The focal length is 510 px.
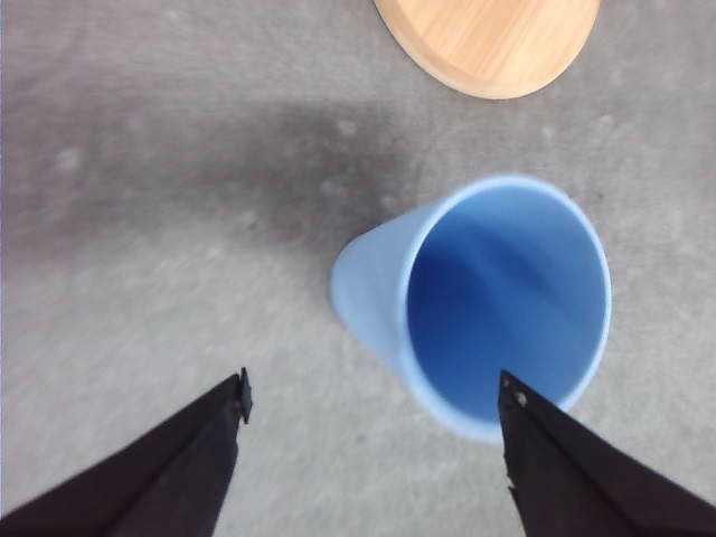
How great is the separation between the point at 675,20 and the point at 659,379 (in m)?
0.244

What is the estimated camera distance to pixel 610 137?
0.325m

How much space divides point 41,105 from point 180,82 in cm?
5.6

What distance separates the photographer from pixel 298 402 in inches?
10.00

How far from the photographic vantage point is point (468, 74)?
0.273 m

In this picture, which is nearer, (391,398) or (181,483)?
(181,483)

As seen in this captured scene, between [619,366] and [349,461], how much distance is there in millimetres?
188

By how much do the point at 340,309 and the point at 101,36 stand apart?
0.158m

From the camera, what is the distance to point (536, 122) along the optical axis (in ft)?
0.997

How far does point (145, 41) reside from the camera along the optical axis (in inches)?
8.85

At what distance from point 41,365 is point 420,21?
237mm

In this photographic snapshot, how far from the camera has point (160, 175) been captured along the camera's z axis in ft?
0.749

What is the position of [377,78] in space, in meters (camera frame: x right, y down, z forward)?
(0.003, -0.098, 0.266)

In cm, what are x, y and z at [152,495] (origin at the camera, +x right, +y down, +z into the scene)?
(-3.5, 3.6, 8.0)

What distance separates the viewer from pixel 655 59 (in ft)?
1.109

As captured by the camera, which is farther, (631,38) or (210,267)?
(631,38)

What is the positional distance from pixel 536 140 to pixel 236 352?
0.209 meters

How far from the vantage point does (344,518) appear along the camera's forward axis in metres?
0.265

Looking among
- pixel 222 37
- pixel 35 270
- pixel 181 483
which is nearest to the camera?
pixel 181 483

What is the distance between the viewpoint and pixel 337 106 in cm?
25.8

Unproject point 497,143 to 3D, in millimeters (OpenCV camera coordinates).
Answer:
(72, -72, 294)

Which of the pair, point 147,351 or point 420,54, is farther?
point 420,54

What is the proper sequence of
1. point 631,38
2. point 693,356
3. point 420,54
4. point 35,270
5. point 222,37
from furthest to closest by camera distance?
point 693,356 → point 631,38 → point 420,54 → point 222,37 → point 35,270
